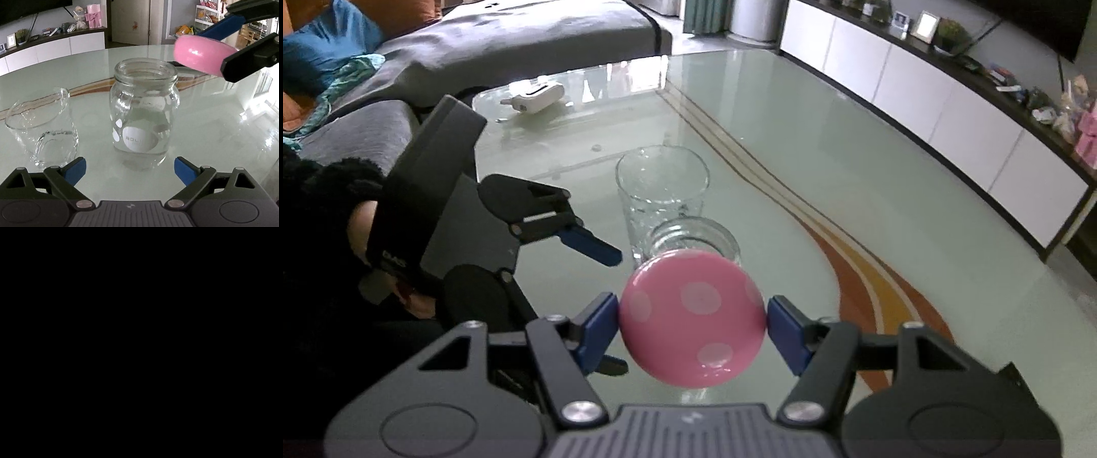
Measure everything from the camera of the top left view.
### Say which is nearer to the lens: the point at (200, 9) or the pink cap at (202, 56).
pink cap at (202, 56)

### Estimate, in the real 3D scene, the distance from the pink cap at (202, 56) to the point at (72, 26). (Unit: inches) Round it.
93

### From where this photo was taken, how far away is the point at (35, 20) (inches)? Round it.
65

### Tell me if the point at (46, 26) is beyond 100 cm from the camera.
yes

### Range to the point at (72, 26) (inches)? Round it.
74

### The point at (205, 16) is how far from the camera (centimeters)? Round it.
262

